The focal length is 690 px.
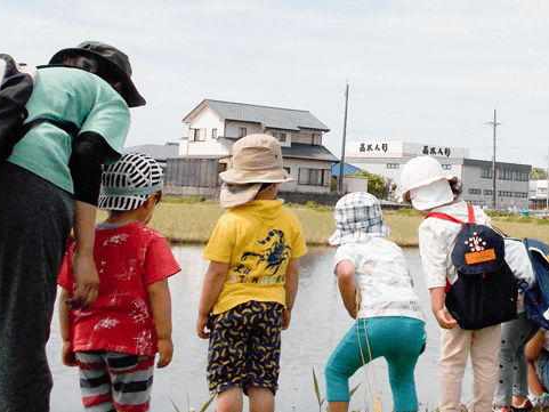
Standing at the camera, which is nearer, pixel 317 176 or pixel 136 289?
pixel 136 289

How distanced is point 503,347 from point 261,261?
160cm

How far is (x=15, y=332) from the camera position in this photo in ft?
5.52

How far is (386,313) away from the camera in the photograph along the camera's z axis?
279 cm

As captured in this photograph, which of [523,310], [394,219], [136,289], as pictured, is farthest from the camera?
[394,219]

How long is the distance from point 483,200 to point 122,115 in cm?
6059

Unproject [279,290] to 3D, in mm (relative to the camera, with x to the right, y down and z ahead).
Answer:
(17, 331, 2710)

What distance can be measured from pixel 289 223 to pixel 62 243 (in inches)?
47.6

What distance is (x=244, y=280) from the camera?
8.62ft

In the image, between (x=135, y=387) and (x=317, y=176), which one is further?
(x=317, y=176)

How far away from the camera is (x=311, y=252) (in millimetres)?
12049

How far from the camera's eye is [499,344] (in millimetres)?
3166

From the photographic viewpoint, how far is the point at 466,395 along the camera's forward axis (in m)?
4.15

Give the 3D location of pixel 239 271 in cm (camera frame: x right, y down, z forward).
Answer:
(-14, 25, 264)

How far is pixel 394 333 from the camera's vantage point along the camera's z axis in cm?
278

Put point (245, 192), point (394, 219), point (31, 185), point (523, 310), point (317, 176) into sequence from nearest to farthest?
point (31, 185) < point (245, 192) < point (523, 310) < point (394, 219) < point (317, 176)

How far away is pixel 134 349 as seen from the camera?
2.22 m

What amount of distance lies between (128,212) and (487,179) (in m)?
61.9

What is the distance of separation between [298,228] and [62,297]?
1001 mm

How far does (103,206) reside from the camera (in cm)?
234

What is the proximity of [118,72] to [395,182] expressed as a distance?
62.2m

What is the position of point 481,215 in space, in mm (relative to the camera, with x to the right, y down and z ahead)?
(942, 42, 3217)

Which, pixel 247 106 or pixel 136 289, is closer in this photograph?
pixel 136 289
